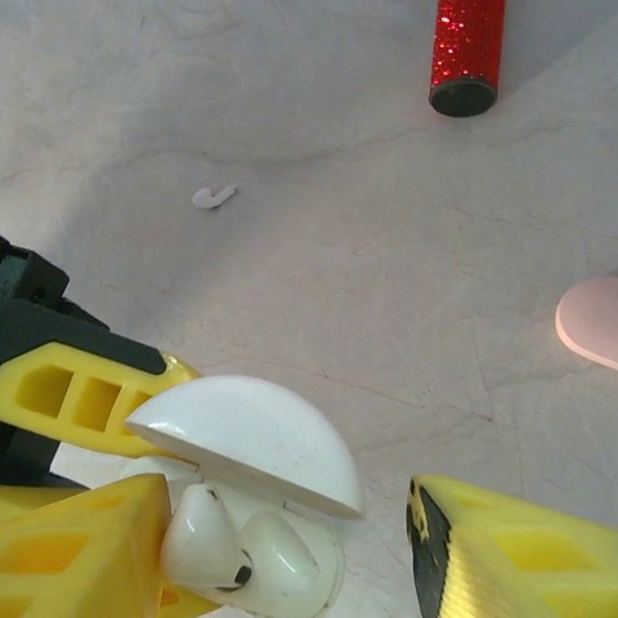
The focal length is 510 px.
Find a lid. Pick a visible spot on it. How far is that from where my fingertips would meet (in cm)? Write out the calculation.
Where the fingertips would meet: at (289, 501), depth ≈ 9.3 cm
Lid: at (240, 425), depth ≈ 8.8 cm
Ahead = object depth - fingertip depth = 8.8 - 9.3 = -0.5 cm
Right of the fingertips ≈ -0.9 cm
Down from the fingertips ≈ -1.5 cm
Straight-line distance = √(ahead² + right² + down²) = √((-0.5)² + (-0.9)² + (-1.5)²) = 1.8 cm
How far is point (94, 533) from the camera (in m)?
0.07
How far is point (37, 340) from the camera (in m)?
0.11
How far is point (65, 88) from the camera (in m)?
0.47
